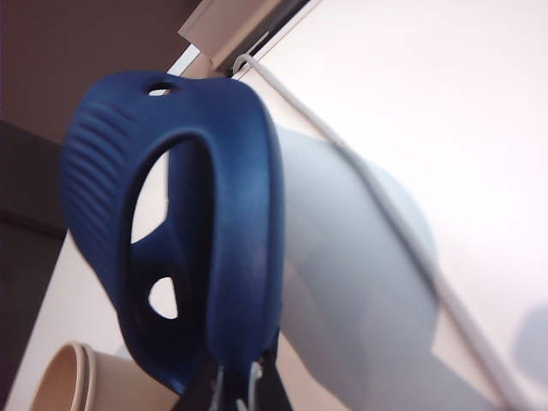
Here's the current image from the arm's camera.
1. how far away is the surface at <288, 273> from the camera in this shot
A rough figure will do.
Depth: 26 cm.
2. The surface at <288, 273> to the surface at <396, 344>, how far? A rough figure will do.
The distance is about 9 cm.
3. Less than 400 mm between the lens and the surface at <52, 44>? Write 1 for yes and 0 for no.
0
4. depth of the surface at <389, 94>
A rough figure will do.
Approximately 25 cm.
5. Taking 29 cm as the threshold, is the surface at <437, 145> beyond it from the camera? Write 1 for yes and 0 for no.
0
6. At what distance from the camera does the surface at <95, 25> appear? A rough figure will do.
55 cm or so.
